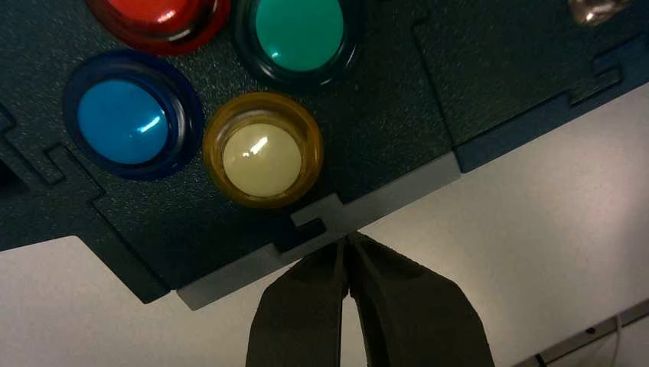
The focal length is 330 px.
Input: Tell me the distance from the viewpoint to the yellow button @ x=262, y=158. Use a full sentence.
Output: The yellow button @ x=262, y=158 sits 8.5 centimetres from the camera.
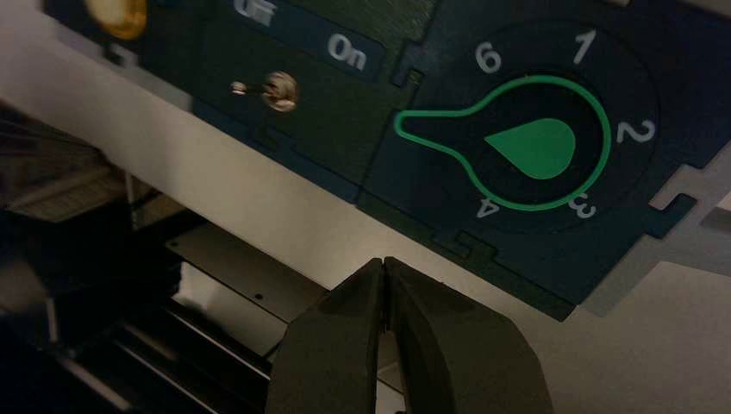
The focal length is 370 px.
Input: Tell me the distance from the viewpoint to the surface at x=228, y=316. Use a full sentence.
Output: The surface at x=228, y=316 sits 49.4 centimetres from the camera.
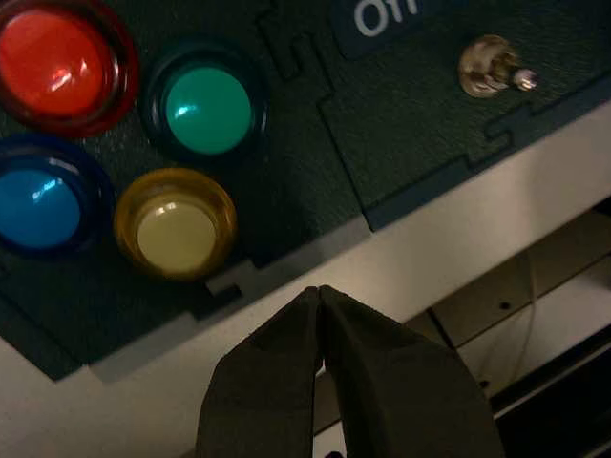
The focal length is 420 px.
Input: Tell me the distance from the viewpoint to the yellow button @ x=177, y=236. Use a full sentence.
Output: The yellow button @ x=177, y=236 sits 10.9 centimetres from the camera.
